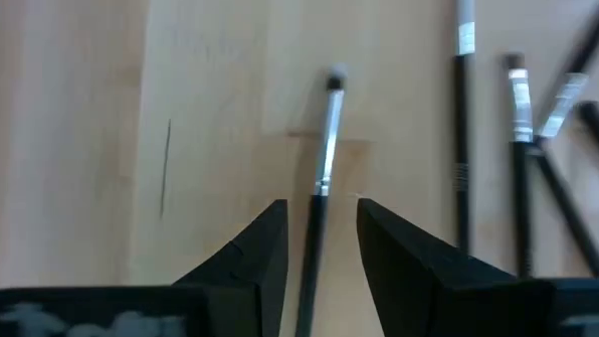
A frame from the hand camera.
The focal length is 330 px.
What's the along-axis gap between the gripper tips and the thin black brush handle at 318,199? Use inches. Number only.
0.7
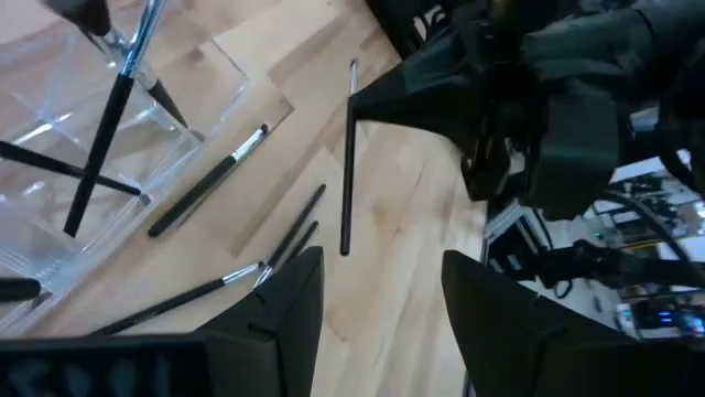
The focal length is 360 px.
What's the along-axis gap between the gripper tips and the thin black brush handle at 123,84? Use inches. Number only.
2.3
